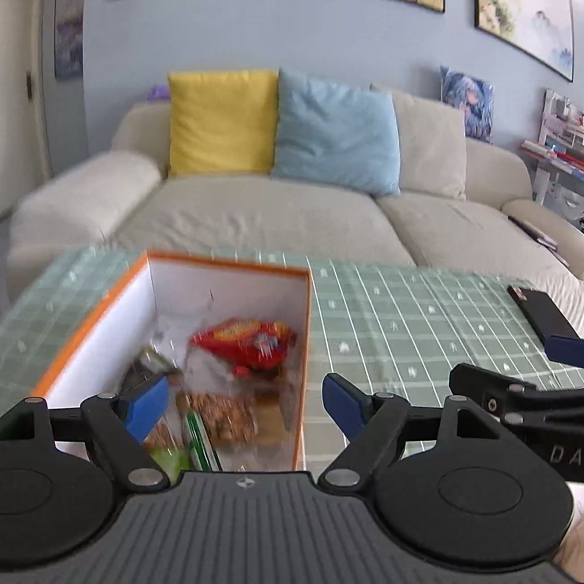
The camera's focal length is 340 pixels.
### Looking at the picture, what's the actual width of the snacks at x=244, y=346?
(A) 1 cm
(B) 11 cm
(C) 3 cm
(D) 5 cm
(B)

